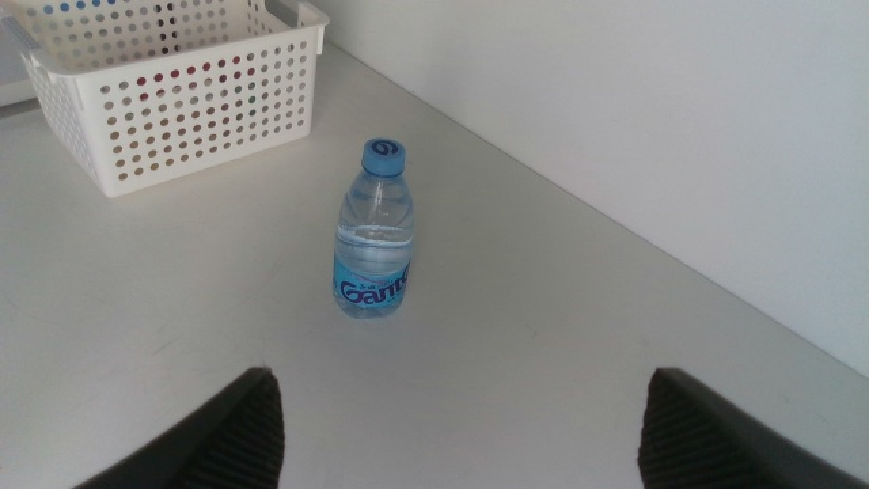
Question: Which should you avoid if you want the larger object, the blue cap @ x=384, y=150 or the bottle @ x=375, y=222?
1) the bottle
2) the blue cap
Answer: 2

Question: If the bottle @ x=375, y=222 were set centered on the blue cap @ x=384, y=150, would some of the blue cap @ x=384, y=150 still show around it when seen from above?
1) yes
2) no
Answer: 2

